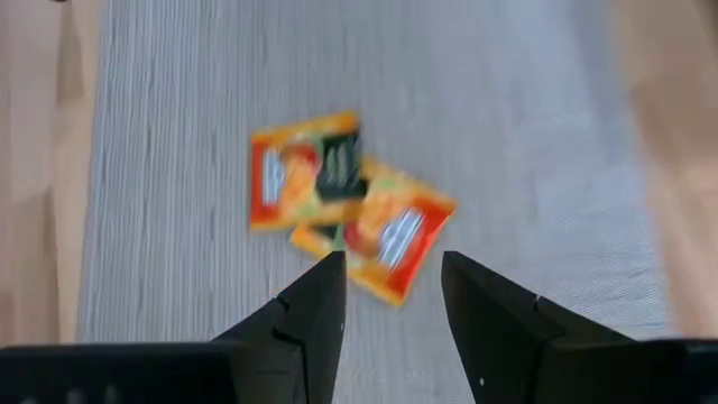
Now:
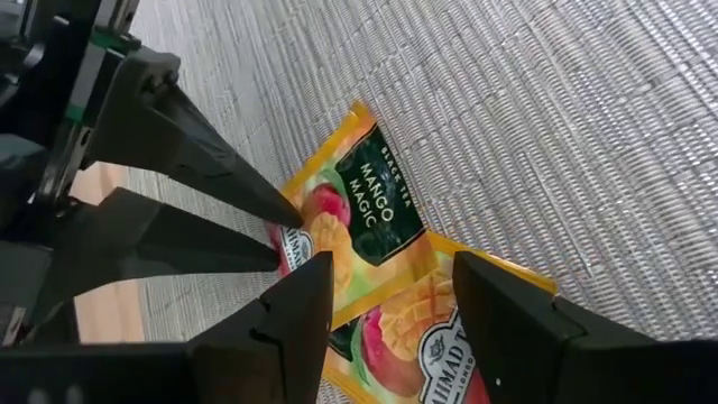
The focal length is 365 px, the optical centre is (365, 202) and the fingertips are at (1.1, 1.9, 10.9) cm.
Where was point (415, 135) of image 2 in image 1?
[379, 132]
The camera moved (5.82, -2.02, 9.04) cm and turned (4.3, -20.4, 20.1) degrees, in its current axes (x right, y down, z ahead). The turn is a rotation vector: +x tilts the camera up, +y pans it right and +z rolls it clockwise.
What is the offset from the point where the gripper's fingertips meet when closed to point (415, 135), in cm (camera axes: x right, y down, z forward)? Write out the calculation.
Same point in image 1: (379, 132)
Lens distortion: small
Corrected for the turn = (379, 132) rotated by (-4.3, 20.4, -20.1) degrees = (490, 132)
Parallax in x = 490 − 415 = 75 px
Pixels from centre = 490 − 365 = 125 px
Depth = (focal length × move right − pixels from centre × move ahead) ÷ parallax = (365 × 5.82 − 125 × 9.04) ÷ 75 = (2124.3 − 1130) ÷ 75 = 994.3 ÷ 75 = 13.3 cm
Right of the camera = (x − centre x) × depth ÷ focal length = (415 − 365) × 13.3 ÷ 365 = 1.8 cm
Down from the camera = (y − centre y) × depth ÷ focal length = (135 − 202) × 13.3 ÷ 365 = -2.4 cm
From the fingertips = (right, down, depth) − fingertips = (1.8, -2.4, 13.3) − (1.1, 1.9, 10.9) = (0.7, -4.3, 2.4) cm
Between the fingers? no
